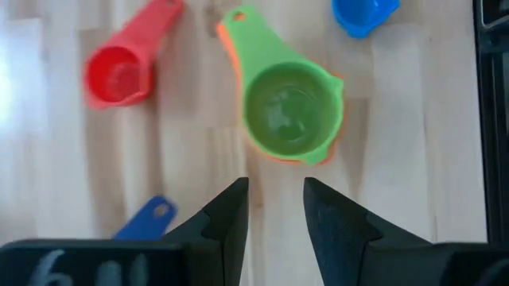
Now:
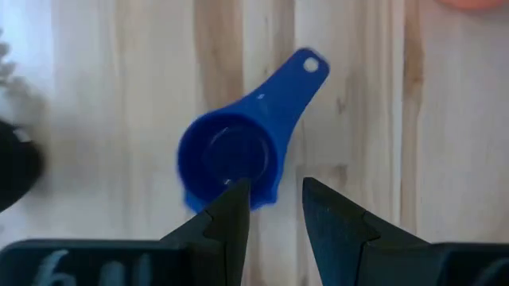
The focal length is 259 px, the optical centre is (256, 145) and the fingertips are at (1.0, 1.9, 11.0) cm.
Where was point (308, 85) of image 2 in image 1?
[159, 224]
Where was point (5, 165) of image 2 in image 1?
out of view
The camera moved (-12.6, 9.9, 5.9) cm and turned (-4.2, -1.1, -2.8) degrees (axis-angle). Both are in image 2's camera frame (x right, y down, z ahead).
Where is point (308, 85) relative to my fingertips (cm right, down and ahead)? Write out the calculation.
In image 1: (159, 224)
Lens distortion: small
Corrected for the turn = (159, 224) rotated by (4.2, 1.1, 2.8) degrees = (163, 199)
Disparity in x = 163 − 308 = -145 px
Pixels from centre = 163 − 256 = -93 px
Depth = (focal length × move right − pixels from centre × move ahead) / disparity = (259 × (-12.6) − (-93) × 5.9) / (-145) = (-3263.4 − (-548.7)) / (-145) = -2714.7 / (-145) = 18.7 cm
Right of the camera = (x − centre x) × depth / focal length = (308 − 256) × 18.7 / 259 = 3.8 cm
Down from the camera = (y − centre y) × depth / focal length = (85 − 145) × 18.7 / 259 = -4.3 cm
Offset = (right, down, depth) − fingertips = (3.8, -4.3, 18.7) − (1.0, 1.9, 11.0) = (2.8, -6.2, 7.7) cm
Between the fingers? no
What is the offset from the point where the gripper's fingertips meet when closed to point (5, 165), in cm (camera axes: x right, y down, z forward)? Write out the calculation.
In image 1: out of view, so can't triangulate
Estimated depth ≈ 20.2 cm
Right of the camera ≈ -19.8 cm
Down from the camera ≈ 1.6 cm
Offset = (right, down, depth) − fingertips = (-19.8, 1.6, 20.2) − (1.0, 1.9, 11.0) = (-20.8, -0.3, 9.2) cm
Between the fingers? no
